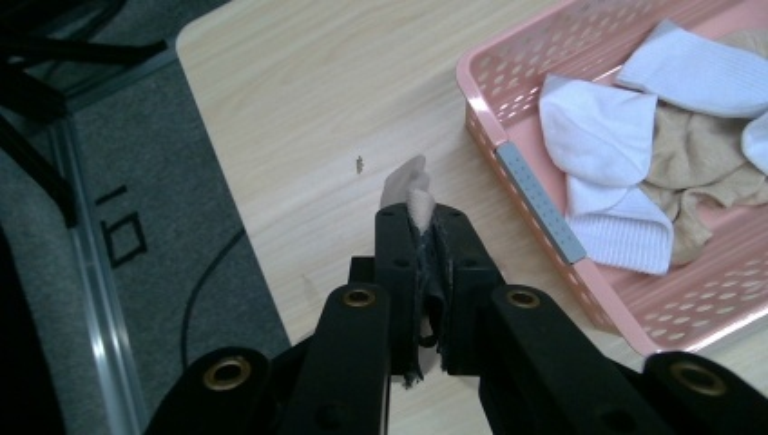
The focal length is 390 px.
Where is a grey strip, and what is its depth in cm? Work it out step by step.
Position in the image: (558, 232)
Edges: (501, 145), (577, 260)
Span in pixels = sqrt((577 - 501)**2 + (260 - 145)**2) = 138 px
True span ~ 7.8 cm
Depth = focal length * true span / span in pixels = 390 * 7.8 / 138 = 22.0 cm
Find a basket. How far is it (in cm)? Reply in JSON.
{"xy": [676, 310], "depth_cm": 24.4}
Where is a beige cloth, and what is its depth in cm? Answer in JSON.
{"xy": [701, 173], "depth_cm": 27.3}
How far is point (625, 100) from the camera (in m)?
0.29
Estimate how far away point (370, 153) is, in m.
0.33
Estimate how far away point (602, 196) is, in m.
0.28
